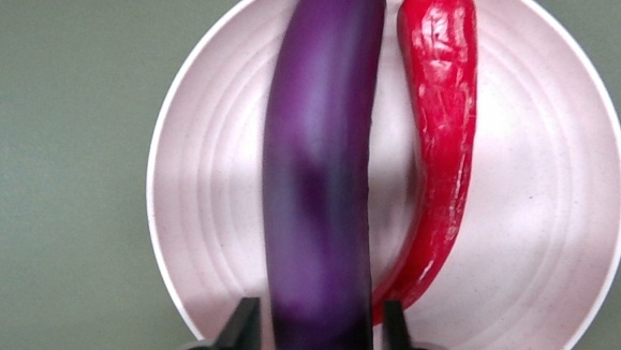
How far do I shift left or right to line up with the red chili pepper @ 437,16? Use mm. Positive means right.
44
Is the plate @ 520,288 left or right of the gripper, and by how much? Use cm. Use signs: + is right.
8.8
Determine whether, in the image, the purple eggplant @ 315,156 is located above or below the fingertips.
above
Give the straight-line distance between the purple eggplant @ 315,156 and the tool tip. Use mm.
70
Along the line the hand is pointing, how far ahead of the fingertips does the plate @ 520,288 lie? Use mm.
20
